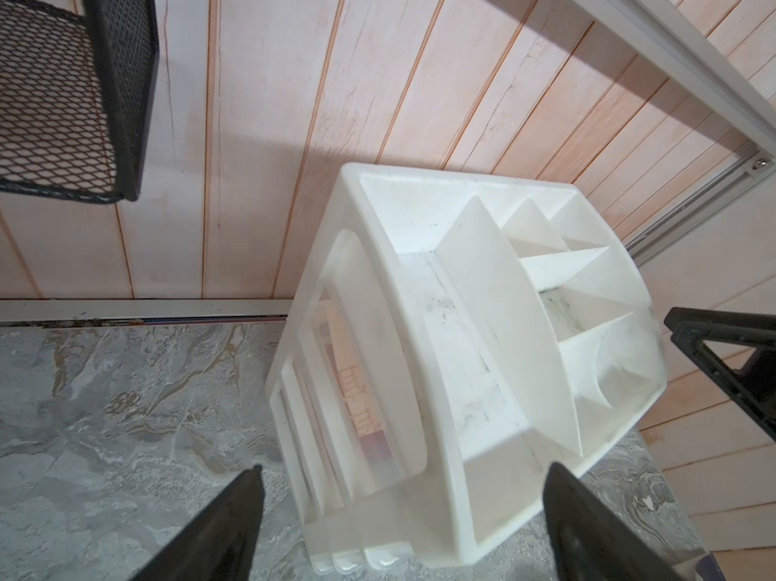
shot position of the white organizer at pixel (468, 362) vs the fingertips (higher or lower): Higher.
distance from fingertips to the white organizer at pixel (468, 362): 6.0 in.
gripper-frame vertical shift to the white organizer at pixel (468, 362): Down by 2.5 in.
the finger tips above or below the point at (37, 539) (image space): Above.
